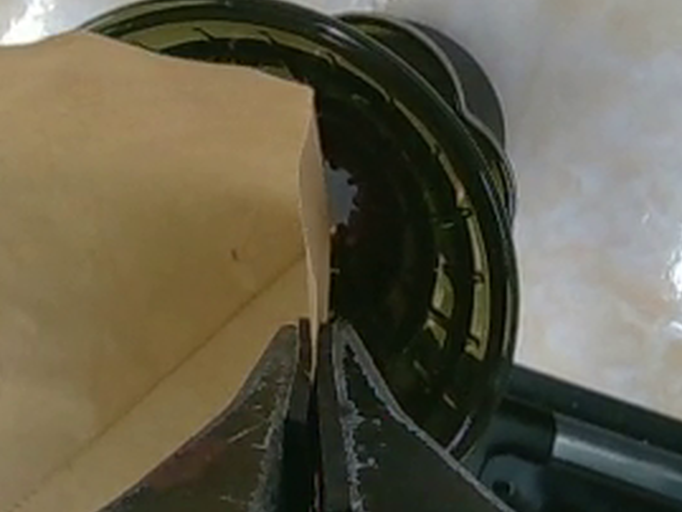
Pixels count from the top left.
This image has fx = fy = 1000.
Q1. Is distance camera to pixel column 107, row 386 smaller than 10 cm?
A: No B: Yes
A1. A

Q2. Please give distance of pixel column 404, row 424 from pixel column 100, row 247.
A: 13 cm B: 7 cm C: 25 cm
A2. B

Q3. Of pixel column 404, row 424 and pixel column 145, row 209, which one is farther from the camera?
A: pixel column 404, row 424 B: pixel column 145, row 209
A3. B

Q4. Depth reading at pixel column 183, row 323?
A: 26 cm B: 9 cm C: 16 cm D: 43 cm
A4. C

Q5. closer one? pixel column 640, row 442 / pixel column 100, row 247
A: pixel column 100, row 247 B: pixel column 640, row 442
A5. A

